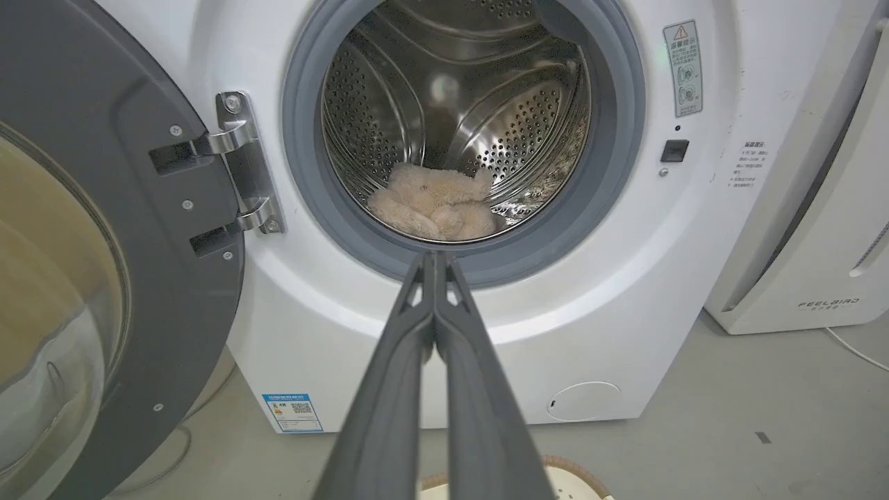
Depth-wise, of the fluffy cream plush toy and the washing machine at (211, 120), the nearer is the washing machine.
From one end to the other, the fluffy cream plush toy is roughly 19 centimetres.
